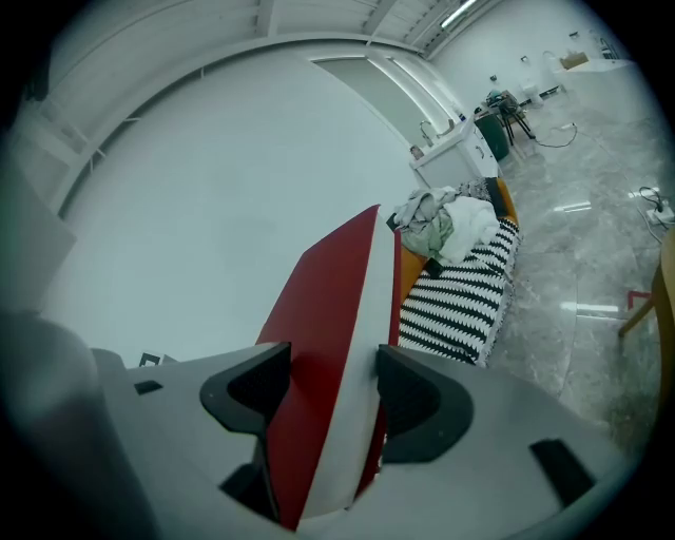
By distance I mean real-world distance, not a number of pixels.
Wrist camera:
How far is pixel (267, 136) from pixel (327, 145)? about 0.397m
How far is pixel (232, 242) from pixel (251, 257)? about 0.132m
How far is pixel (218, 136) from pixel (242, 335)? about 1.206m
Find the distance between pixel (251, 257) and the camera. about 0.770m
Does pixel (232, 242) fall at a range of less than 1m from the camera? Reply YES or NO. YES
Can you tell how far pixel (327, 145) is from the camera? about 0.923m
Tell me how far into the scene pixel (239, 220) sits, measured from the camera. about 0.750m
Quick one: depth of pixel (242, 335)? about 0.740m
